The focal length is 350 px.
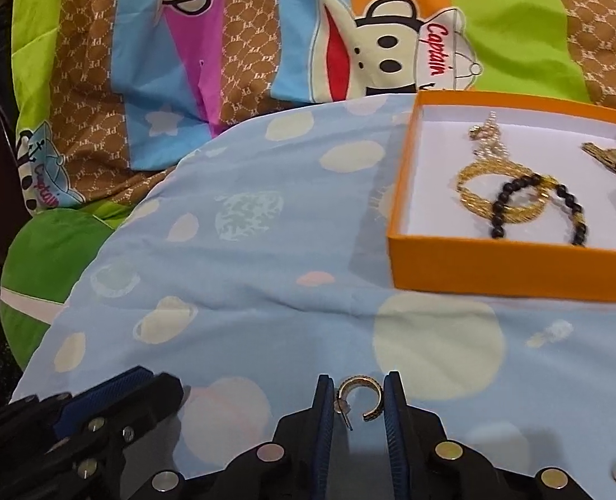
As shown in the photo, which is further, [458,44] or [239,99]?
[239,99]

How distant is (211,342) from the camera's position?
164 mm

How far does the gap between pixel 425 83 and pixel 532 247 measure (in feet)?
1.059

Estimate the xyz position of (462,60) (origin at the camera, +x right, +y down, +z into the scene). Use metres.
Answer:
(0.179, -0.246, 0.357)

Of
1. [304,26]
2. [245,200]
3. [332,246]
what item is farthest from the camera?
[304,26]

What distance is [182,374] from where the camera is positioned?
0.154 m

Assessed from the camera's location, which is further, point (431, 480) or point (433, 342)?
point (433, 342)

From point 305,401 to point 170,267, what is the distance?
0.139m

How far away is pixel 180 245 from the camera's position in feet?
0.771

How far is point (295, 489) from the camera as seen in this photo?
0.062m

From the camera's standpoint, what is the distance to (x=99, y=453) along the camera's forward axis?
0.274 ft

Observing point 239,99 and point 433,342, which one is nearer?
point 433,342

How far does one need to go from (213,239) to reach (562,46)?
1.480 ft

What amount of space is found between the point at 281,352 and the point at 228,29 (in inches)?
21.55

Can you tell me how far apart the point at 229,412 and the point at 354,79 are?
40.3 centimetres

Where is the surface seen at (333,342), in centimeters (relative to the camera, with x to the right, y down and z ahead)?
(1.0, 3.9, 14.3)

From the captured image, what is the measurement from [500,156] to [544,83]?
0.722 ft

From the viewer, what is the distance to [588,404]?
0.086m

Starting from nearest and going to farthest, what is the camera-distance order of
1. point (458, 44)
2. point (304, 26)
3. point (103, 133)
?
point (458, 44) → point (304, 26) → point (103, 133)

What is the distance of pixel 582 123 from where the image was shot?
0.220m

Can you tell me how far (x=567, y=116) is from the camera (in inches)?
8.83

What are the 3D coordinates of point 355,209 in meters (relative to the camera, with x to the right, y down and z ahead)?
(0.028, -0.025, 0.209)

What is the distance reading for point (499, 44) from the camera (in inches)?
12.73
